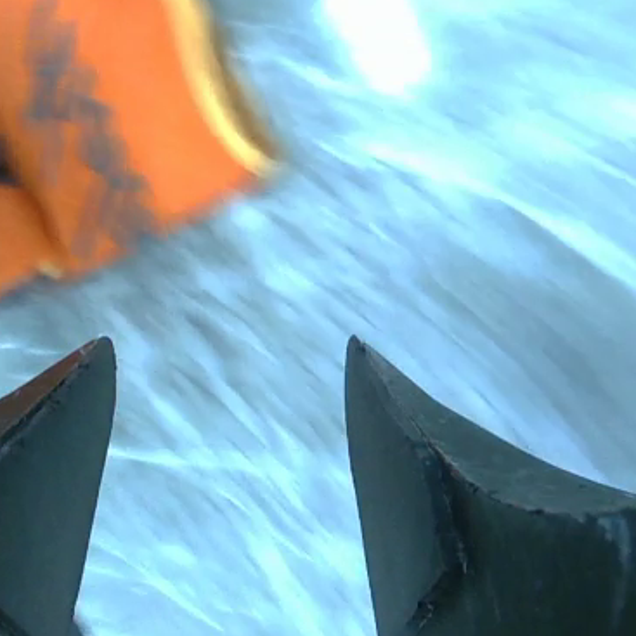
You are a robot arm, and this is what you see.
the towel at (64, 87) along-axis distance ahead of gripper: 12 cm
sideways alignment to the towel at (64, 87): left 6 cm
